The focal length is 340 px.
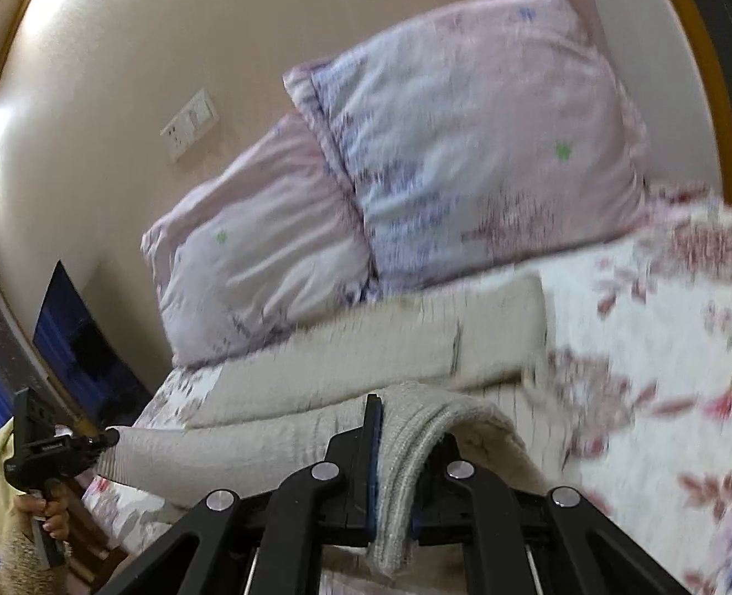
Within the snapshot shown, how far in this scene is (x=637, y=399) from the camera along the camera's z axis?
177 millimetres

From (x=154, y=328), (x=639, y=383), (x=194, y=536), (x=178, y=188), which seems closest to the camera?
(x=194, y=536)

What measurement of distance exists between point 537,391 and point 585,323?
4.06 inches

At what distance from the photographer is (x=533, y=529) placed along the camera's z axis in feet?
0.186

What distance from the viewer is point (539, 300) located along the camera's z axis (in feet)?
0.989

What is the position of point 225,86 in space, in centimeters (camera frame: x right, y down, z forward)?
(-27.1, -39.9, 51.4)

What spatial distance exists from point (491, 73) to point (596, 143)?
0.151m

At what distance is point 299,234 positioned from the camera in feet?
1.653

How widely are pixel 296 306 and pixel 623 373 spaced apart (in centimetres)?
44.6

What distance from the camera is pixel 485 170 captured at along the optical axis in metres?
0.372

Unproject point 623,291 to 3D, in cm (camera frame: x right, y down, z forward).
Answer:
(25.9, -1.0, 27.3)

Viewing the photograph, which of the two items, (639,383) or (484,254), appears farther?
(484,254)

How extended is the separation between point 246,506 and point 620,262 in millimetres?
413

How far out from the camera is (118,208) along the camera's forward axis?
752 mm

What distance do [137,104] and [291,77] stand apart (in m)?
0.445

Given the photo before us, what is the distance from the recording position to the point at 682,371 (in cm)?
16.7

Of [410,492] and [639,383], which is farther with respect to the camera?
[639,383]

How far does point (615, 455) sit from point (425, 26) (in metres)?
0.501

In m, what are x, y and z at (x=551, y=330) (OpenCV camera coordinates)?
(0.176, 0.029, 0.290)

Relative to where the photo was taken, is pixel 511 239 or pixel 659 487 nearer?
pixel 659 487

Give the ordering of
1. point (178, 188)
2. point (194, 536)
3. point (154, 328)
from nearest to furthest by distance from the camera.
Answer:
point (194, 536)
point (178, 188)
point (154, 328)

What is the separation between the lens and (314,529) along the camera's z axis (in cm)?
5.9

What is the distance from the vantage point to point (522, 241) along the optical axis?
0.400 meters
